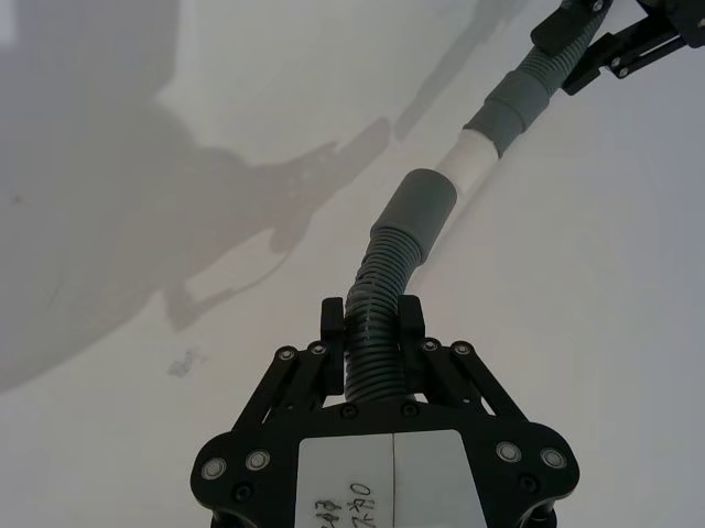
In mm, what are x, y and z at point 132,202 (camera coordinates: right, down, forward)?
(-82, -23, 161)

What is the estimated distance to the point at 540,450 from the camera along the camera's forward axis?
10.7 centimetres

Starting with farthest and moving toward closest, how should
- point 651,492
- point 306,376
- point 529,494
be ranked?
point 651,492
point 306,376
point 529,494

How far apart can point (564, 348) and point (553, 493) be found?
41.6cm

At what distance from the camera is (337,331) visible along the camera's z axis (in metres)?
0.158

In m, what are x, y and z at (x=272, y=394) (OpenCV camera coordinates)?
(-0.025, 0.041, 0.135)

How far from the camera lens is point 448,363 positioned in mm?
143

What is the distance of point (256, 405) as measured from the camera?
13.1 cm

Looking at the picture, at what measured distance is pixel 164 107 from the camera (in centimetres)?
15.6

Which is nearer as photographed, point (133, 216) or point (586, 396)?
point (133, 216)

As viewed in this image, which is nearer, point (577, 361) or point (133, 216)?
point (133, 216)

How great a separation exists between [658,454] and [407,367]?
45.0 cm

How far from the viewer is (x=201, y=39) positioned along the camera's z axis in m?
0.157

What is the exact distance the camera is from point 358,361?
0.154m

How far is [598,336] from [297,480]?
1.545 feet

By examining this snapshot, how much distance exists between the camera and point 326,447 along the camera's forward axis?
0.106 meters

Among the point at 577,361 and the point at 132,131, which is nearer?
the point at 132,131

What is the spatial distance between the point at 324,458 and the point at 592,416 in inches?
17.65

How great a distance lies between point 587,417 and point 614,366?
0.206 feet

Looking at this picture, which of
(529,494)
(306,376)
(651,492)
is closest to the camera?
(529,494)

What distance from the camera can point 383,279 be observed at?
6.72 inches

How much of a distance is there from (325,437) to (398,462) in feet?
0.062

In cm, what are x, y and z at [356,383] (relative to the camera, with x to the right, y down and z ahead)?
(0.2, 4.1, 15.0)
